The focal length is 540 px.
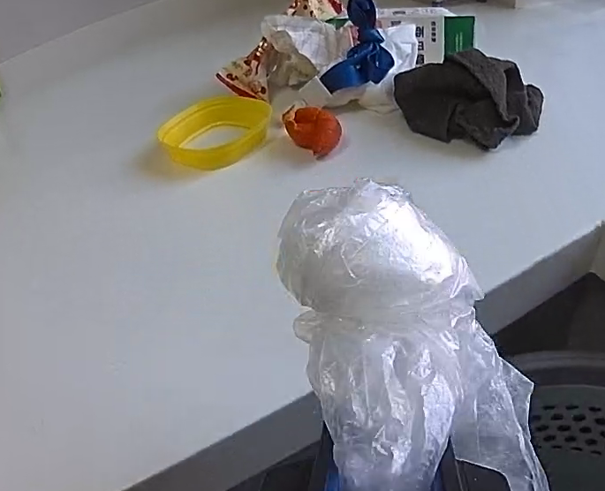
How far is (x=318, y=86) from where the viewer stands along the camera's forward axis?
1.198 ft

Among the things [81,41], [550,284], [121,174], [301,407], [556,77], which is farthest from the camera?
[81,41]

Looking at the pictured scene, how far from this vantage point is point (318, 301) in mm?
120

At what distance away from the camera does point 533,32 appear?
494 millimetres

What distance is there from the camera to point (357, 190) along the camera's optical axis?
0.12 metres

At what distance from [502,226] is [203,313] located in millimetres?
154

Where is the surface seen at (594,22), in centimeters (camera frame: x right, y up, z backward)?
(32.4, 26.6, -52.0)

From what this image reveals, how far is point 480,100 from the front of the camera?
0.31 meters

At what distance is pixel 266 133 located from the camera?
0.36 metres

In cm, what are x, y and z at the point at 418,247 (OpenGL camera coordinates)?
(2.5, 0.0, -11.7)

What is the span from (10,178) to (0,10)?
12.10 inches

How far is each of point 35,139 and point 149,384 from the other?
0.33 m

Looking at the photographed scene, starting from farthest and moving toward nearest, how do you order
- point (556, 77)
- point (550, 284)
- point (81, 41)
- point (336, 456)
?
point (81, 41), point (556, 77), point (550, 284), point (336, 456)

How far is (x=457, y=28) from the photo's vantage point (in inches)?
15.64

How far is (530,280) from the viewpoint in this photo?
0.25m

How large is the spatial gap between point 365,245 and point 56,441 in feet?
0.56

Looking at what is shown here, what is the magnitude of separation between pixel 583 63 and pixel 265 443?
422mm

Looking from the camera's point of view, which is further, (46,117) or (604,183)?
(46,117)

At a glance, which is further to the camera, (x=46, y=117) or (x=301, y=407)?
(x=46, y=117)

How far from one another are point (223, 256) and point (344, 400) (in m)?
0.18

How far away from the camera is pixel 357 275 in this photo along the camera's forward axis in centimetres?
11.4

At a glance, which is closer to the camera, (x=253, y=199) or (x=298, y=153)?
(x=253, y=199)

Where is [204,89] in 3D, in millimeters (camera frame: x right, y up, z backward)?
(-88, 137, -459)
